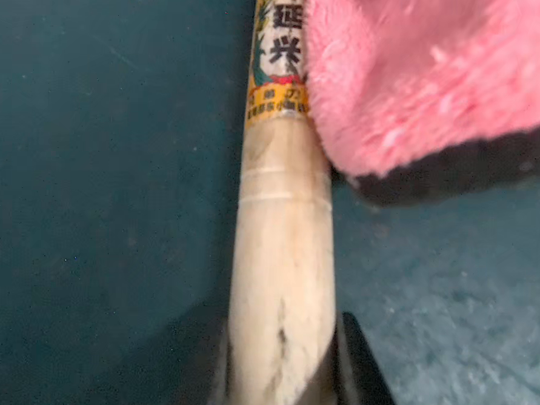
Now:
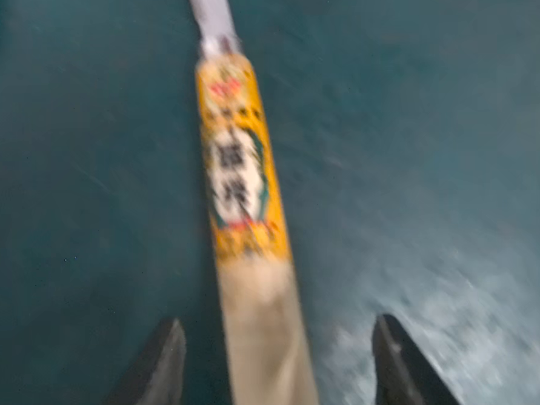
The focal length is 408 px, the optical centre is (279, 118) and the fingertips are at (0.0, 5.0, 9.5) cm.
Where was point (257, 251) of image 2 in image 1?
[297, 107]
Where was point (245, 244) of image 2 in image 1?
[287, 97]
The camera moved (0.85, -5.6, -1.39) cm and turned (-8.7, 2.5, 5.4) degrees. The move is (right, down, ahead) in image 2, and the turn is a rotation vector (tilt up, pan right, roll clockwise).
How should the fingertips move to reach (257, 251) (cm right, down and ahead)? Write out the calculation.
In image 1: (297, 107)
Lens distortion: small
Without the rotation = (297, 107) rotated by (8.7, -2.5, -5.4) degrees = (275, 44)
Disparity in y = 44 − 251 = -207 px
Pixels from centre = 44 − 118 = -74 px
Depth = (focal length × move down − pixels from centre × move ahead) ÷ disparity = (408 × (-5.6) − (-74) × (-1.39)) ÷ (-207) = (-2284.8 − 102.86) ÷ (-207) = -2387.66 ÷ (-207) = 11.5 cm
Right of the camera ≈ -0.6 cm
Down from the camera ≈ 3.5 cm
Offset = (right, down, depth) − fingertips = (-0.6, 3.5, 11.5) − (0.0, 5.0, 9.5) = (-0.6, -1.5, 2.0) cm
Between the fingers? no
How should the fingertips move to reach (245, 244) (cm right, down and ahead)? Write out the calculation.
In image 1: (287, 97)
Lens distortion: small
Without the rotation = (287, 97) rotated by (8.7, -2.5, -5.4) degrees = (264, 34)
Disparity in y = 34 − 244 = -210 px
Pixels from centre = 34 − 118 = -84 px
Depth = (focal length × move down − pixels from centre × move ahead) ÷ disparity = (408 × (-5.6) − (-84) × (-1.39)) ÷ (-210) = (-2284.8 − 116.76) ÷ (-210) = -2401.56 ÷ (-210) = 11.4 cm
Right of the camera ≈ -0.9 cm
Down from the camera ≈ 3.3 cm
Offset = (right, down, depth) − fingertips = (-0.9, 3.3, 11.4) − (0.0, 5.0, 9.5) = (-0.9, -1.7, 1.9) cm
Between the fingers? no
